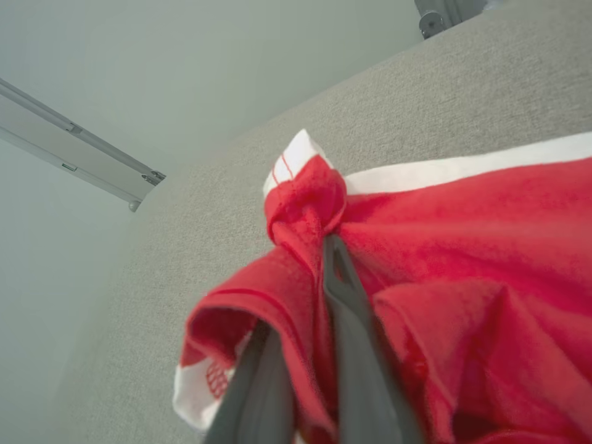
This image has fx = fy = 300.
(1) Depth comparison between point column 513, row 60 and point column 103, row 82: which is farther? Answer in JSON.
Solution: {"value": "point column 103, row 82"}
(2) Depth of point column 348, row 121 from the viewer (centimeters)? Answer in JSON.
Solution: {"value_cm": 23.9}
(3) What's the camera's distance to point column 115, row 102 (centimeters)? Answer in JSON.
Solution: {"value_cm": 67.0}
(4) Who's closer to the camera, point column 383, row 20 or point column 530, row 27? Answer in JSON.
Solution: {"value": "point column 530, row 27"}
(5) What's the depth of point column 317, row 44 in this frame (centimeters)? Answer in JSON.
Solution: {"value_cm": 53.8}
